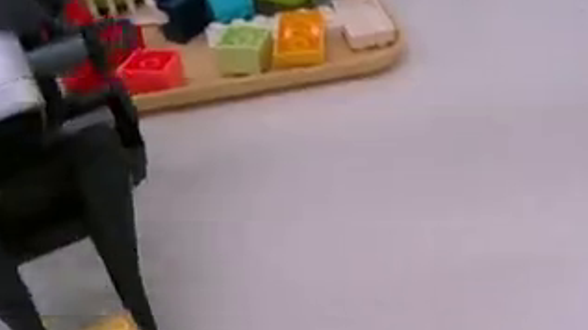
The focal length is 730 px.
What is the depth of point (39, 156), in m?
0.269
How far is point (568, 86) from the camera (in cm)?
45.0
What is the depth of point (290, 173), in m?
0.414
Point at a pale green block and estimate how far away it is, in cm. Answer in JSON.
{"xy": [245, 43], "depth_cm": 48.8}
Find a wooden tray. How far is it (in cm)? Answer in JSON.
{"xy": [204, 88], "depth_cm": 47.2}
